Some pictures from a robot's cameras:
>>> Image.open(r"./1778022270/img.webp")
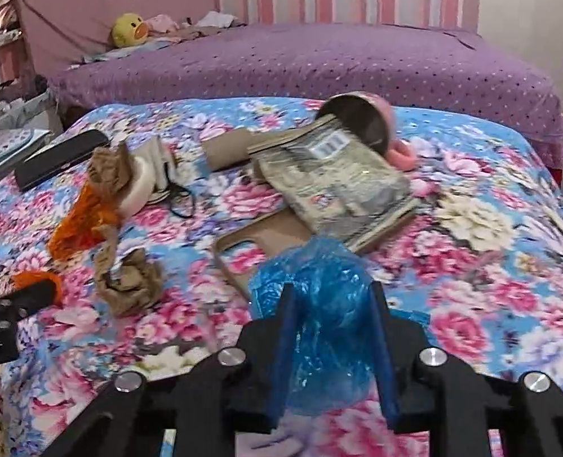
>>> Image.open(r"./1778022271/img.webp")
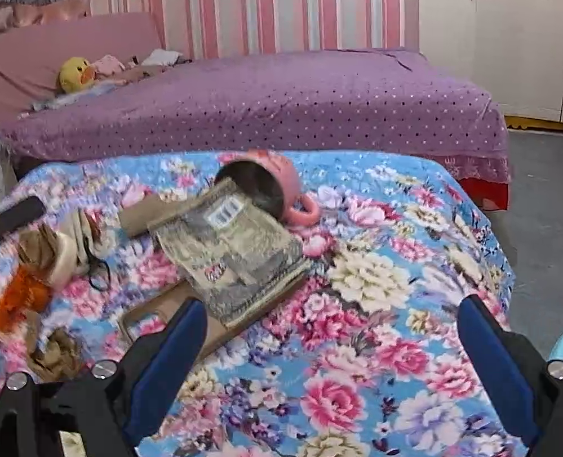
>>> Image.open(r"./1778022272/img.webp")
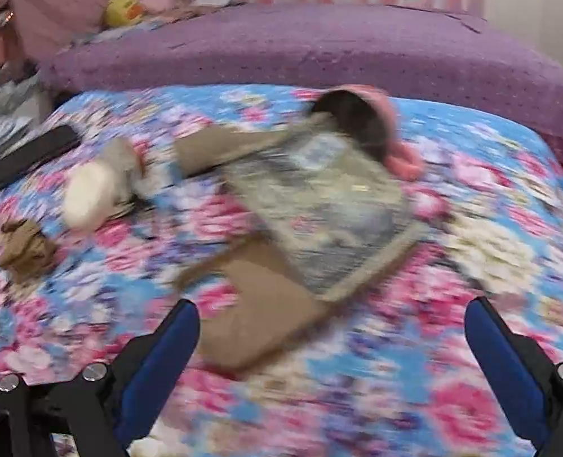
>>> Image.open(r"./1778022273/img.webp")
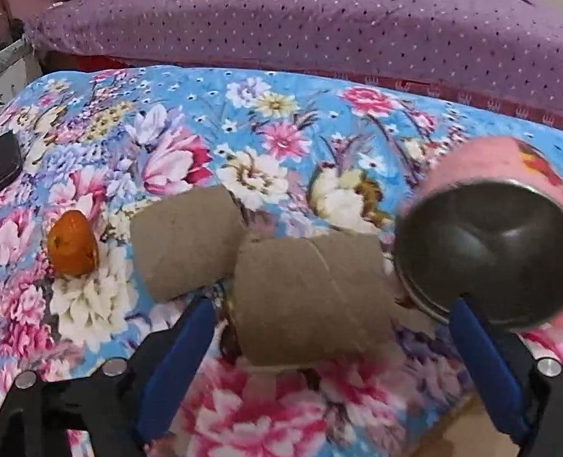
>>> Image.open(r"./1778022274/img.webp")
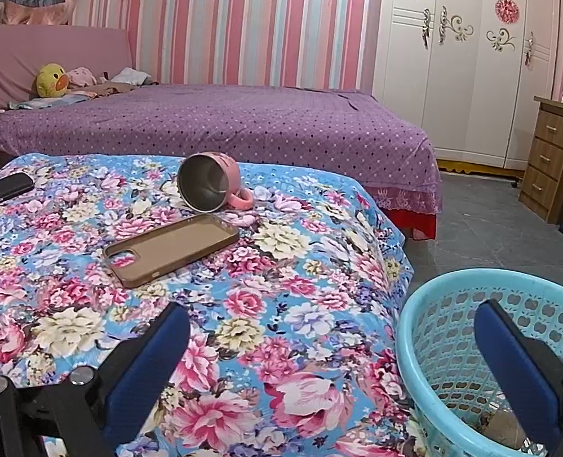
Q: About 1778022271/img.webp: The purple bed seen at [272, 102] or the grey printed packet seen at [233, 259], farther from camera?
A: purple bed
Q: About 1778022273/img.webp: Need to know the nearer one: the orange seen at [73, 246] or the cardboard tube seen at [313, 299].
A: cardboard tube
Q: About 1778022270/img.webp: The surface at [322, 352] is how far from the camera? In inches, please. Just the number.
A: 5
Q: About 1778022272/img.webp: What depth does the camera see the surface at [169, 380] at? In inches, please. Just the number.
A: 4
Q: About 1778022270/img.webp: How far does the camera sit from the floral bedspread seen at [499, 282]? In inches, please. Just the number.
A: 8
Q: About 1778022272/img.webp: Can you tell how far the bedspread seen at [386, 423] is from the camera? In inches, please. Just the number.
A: 5
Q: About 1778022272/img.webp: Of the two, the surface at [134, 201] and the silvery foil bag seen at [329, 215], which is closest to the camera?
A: silvery foil bag seen at [329, 215]
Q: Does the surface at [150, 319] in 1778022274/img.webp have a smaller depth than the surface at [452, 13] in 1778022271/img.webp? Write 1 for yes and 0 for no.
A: 1
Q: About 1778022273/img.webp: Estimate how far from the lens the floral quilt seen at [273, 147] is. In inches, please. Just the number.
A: 9
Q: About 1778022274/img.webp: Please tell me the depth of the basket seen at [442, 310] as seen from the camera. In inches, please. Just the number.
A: 13
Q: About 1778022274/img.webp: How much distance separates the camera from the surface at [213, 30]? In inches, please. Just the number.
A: 106
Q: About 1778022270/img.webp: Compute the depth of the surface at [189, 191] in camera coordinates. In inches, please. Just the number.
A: 12
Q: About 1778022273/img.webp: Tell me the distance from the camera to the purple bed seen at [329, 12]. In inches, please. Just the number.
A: 26
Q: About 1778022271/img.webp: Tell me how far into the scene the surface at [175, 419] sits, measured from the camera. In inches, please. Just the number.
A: 7
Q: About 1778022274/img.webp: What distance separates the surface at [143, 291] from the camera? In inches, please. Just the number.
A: 12
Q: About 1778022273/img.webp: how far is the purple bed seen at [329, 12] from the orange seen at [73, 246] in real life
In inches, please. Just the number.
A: 29
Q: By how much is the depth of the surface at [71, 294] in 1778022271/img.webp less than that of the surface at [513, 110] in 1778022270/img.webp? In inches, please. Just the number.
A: 20
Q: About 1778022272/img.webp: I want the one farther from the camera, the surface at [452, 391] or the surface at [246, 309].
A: surface at [246, 309]
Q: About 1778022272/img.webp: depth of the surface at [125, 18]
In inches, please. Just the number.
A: 61
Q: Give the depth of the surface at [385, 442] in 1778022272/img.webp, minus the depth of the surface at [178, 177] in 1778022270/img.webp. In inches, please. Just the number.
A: -9
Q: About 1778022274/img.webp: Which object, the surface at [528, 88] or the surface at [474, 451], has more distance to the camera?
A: surface at [528, 88]
